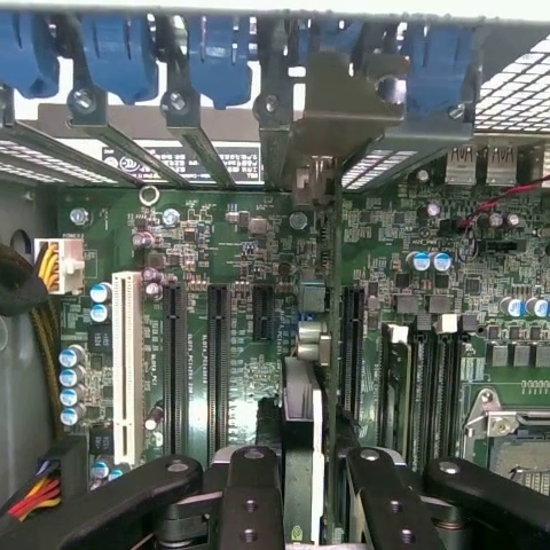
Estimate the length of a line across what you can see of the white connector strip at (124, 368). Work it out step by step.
True size ≈ 1.3 cm
Edge pixels: (113, 368), (143, 368)
Size in the image = 143 - 113 = 30 px
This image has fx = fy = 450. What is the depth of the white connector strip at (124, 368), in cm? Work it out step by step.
Depth = focal length * true size / size in the image = 450 * 1.3 / 30 = 19.5 cm
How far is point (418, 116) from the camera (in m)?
0.10
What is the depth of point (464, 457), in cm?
21.7
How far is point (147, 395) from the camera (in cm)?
21.1
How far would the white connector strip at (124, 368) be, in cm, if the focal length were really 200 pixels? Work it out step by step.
Depth = focal length * true size / size in the image = 200 * 1.3 / 30 = 8.7 cm
